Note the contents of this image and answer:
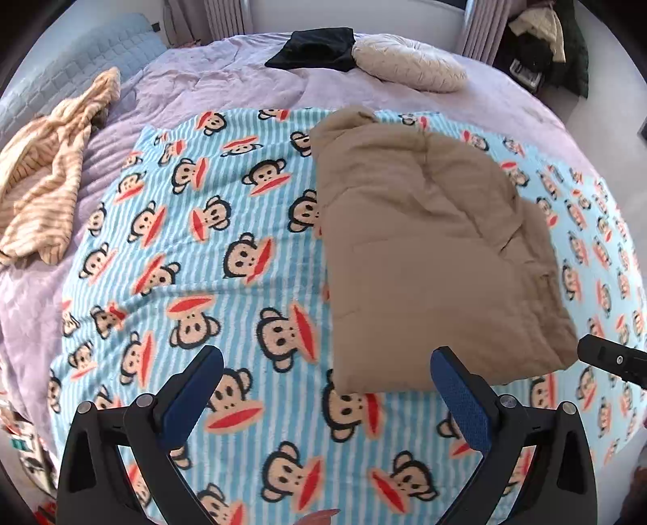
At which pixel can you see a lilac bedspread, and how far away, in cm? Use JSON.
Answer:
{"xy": [227, 81], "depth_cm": 58.0}

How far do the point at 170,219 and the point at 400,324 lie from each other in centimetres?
36.6

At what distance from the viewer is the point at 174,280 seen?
300 millimetres

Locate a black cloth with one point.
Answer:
(316, 49)

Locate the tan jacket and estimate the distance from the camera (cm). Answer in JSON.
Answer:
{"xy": [437, 250], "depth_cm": 19.7}

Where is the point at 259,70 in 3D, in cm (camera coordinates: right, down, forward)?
(-21.4, -66.9, 58.5)

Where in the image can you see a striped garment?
[49, 182]

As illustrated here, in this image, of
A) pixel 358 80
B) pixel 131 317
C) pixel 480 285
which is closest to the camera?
pixel 480 285

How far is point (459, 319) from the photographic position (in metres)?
0.17

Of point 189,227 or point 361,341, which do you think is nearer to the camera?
point 361,341

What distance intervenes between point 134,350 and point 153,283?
0.10 meters

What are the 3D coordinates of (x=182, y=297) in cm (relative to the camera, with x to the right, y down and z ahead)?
(-18.9, 2.8, 29.2)

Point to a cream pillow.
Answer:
(409, 63)

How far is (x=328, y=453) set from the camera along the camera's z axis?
21.8cm

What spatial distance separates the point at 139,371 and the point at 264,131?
456mm

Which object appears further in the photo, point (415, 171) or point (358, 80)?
point (358, 80)

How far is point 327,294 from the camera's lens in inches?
11.66

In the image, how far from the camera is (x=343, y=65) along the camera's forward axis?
0.57 meters

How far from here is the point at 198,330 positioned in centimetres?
27.6

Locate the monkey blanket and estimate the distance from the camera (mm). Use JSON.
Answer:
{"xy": [210, 250], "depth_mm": 321}

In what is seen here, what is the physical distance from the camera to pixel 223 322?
11.10 inches

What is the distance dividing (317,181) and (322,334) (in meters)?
0.19

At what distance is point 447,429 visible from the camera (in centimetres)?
22.2
